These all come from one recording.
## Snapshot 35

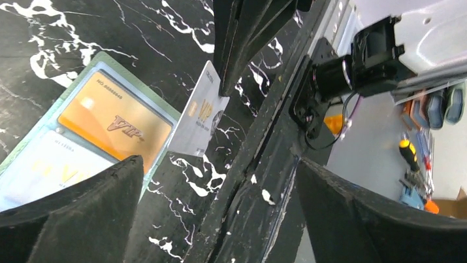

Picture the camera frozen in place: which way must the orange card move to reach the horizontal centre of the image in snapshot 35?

Right

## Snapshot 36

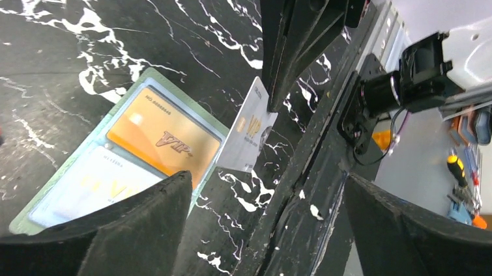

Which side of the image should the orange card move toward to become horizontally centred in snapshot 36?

Right

